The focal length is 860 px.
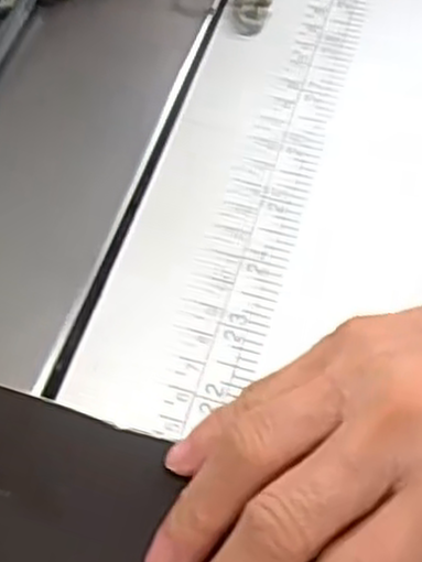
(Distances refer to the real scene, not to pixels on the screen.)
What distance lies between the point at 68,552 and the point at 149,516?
2.3cm

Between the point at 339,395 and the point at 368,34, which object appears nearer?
the point at 339,395

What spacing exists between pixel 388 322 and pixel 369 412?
30mm

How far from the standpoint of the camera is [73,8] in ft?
1.125

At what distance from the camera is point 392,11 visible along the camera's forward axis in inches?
13.31

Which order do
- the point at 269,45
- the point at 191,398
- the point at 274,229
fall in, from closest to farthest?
1. the point at 191,398
2. the point at 274,229
3. the point at 269,45

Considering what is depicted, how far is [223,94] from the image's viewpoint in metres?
0.319

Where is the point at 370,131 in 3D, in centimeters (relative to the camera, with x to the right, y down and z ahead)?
(5.6, -5.2, 30.9)

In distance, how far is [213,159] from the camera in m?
0.299

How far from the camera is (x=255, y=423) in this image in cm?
20.7

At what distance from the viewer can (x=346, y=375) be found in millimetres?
208

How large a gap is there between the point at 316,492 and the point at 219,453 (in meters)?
0.028

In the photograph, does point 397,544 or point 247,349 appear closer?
point 397,544

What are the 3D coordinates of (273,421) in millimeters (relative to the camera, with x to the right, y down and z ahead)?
(15, 34, 206)

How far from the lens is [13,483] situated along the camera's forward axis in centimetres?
23.1

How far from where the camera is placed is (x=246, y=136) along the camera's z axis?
0.307 m

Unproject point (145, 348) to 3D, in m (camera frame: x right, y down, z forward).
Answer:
(-0.020, 0.021, 0.260)

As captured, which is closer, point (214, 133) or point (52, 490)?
point (52, 490)

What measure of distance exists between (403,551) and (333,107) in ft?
0.575

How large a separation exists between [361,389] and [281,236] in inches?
3.58

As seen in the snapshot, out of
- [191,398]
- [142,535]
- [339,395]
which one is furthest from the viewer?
[191,398]

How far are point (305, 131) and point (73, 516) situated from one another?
156 millimetres

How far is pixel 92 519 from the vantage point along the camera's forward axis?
0.228 meters
